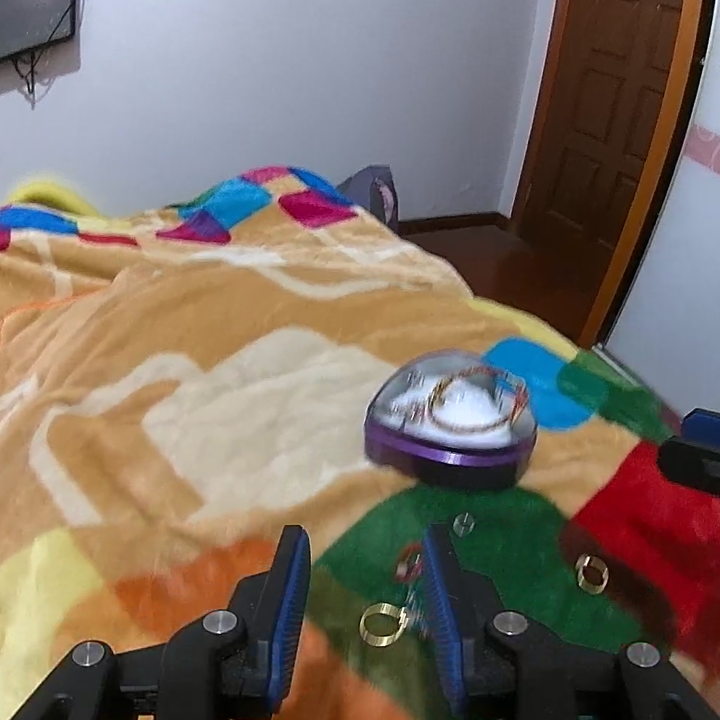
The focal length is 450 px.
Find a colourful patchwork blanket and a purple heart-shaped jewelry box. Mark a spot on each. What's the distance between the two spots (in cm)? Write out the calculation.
Colourful patchwork blanket: at (135, 410), depth ≈ 27.5 cm
Purple heart-shaped jewelry box: at (450, 424), depth ≈ 26.8 cm
Difference across the image ≈ 20.9 cm
Depth difference = 27.5 - 26.8 = 0.7 cm
Total distance = √(difference across the image² + depth difference²) = √(20.9² + 0.7²) = 20.9 cm
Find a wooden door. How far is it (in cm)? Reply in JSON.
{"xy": [606, 98], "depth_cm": 126.7}
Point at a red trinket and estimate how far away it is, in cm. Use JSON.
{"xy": [407, 565], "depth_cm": 21.8}
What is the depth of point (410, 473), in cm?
25.5
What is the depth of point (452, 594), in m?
0.09
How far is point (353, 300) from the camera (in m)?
0.38
